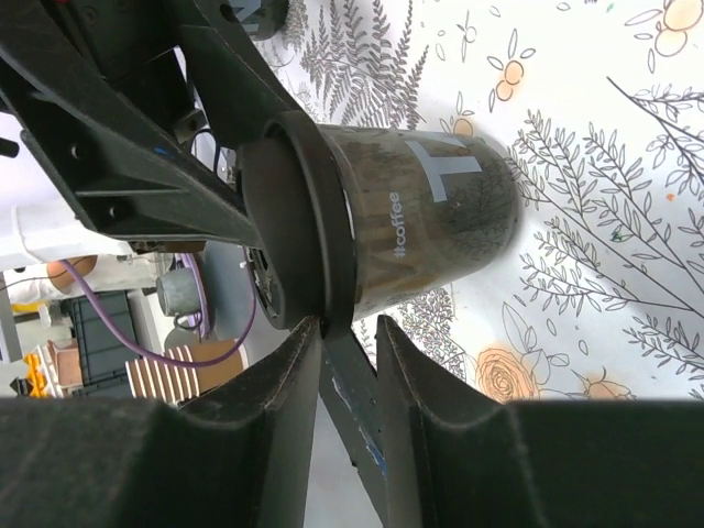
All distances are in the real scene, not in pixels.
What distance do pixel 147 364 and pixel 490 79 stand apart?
66.6cm

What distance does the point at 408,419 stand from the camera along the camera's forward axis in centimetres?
6.5

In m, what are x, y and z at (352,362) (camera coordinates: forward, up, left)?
(0.374, -0.081, 0.000)

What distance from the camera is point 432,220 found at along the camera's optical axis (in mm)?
157

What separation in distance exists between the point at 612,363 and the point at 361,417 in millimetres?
251

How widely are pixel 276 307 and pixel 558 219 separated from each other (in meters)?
0.12

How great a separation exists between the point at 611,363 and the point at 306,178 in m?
0.14

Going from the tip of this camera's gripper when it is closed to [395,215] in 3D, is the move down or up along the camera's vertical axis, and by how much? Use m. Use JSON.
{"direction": "up", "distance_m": 0.038}

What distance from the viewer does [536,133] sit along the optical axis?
17.5 centimetres

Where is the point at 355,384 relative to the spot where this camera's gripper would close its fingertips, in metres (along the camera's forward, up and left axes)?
(0.229, -0.082, -0.004)

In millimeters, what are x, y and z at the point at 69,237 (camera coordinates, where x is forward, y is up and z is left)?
(408, 30, 269)

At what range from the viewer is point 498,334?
0.22 meters

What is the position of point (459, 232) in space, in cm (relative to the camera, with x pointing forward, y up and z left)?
(16.7, 1.4, -4.1)

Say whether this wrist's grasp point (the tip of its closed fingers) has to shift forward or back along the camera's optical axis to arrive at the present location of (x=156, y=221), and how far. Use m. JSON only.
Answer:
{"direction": "forward", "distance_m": 0.039}

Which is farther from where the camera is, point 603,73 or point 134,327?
point 134,327

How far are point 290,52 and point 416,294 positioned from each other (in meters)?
0.28

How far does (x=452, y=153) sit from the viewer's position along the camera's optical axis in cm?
17.2

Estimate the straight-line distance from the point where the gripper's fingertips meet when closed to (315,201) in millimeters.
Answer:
44

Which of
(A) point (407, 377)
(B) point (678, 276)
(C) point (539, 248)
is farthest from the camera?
(C) point (539, 248)

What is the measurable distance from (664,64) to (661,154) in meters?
0.03

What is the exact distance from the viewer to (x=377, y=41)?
0.25m

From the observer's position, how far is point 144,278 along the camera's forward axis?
1.50m

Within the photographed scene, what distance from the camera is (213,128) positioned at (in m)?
0.22

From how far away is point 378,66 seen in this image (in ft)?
0.85

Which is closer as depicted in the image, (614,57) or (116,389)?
(614,57)

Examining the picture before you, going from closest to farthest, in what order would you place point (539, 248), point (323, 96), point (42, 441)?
1. point (42, 441)
2. point (539, 248)
3. point (323, 96)

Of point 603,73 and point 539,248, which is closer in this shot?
point 603,73
